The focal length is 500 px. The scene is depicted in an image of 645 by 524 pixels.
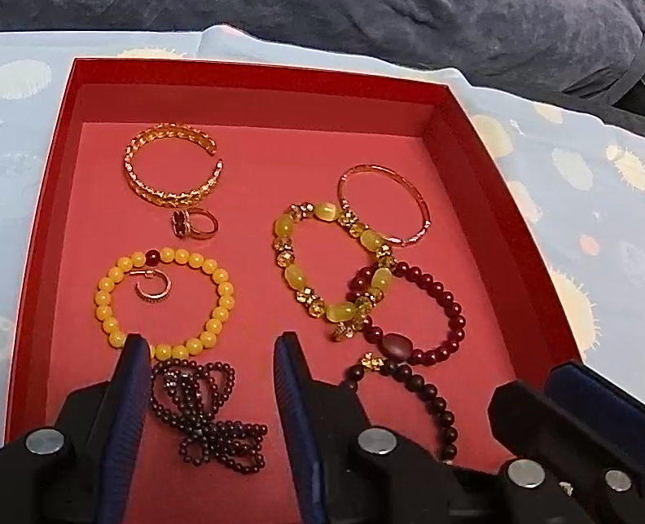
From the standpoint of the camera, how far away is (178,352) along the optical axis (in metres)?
0.211

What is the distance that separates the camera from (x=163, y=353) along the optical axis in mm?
209

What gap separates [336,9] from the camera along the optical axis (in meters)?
0.753

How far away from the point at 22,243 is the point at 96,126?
9.4 cm

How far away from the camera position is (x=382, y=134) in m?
0.342

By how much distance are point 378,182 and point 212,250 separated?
0.120m

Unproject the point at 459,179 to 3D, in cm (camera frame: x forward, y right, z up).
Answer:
(31.2, 9.0, 5.0)

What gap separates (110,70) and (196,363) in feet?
0.564

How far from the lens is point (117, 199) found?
0.830 feet

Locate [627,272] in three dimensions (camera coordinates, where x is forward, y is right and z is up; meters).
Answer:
(0.340, 0.241, -0.014)

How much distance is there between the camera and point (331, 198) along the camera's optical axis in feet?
0.972

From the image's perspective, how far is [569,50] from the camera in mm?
911

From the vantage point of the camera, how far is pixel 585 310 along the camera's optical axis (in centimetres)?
30.4

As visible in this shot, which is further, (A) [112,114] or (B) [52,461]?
(A) [112,114]

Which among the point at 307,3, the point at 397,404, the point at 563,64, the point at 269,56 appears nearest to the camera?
the point at 397,404

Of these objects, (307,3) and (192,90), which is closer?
(192,90)

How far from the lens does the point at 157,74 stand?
262 millimetres

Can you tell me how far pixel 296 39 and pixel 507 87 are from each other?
0.466 m

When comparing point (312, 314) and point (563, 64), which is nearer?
point (312, 314)

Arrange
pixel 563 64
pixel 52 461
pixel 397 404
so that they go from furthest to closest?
pixel 563 64 > pixel 397 404 > pixel 52 461

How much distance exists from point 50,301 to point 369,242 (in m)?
0.169

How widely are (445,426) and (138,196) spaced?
0.200 metres

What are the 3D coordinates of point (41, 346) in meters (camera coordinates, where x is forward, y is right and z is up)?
(0.183, -0.114, -0.038)
